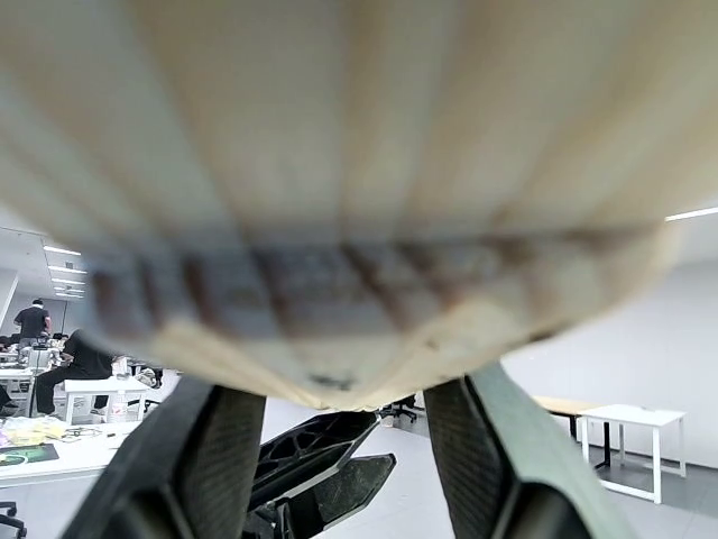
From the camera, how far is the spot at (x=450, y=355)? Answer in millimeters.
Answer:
Around 60 millimeters
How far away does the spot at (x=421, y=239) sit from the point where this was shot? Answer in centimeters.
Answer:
Around 5.7 centimeters
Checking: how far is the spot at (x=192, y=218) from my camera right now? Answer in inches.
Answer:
Around 2.1 inches
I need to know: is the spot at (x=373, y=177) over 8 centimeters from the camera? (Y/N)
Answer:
N
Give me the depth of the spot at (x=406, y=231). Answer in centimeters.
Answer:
Around 5.6 centimeters
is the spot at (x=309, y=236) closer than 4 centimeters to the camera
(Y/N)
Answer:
N
